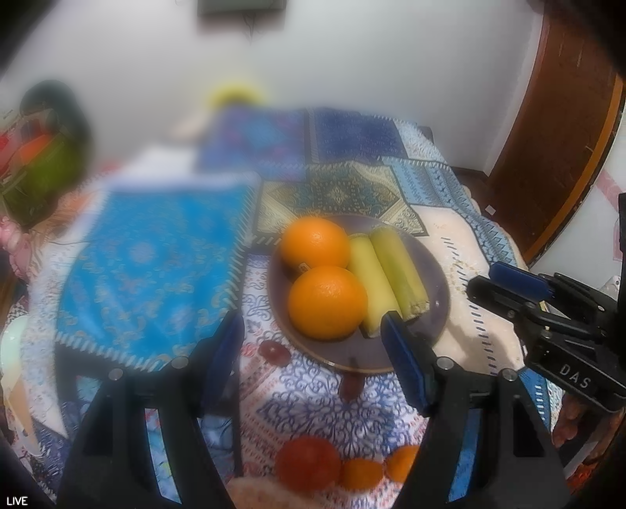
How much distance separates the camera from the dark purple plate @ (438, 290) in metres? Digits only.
0.238
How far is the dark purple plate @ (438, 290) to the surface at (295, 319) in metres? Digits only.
0.162
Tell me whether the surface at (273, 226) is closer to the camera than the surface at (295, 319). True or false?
false
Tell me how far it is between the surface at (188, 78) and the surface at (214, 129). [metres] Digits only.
0.861
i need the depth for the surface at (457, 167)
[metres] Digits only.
1.673
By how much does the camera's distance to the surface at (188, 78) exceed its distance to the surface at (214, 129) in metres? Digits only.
0.435
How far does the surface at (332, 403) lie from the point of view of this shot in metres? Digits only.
0.173
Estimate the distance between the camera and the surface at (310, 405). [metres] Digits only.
0.171
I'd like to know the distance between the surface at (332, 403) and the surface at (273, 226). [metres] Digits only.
0.218
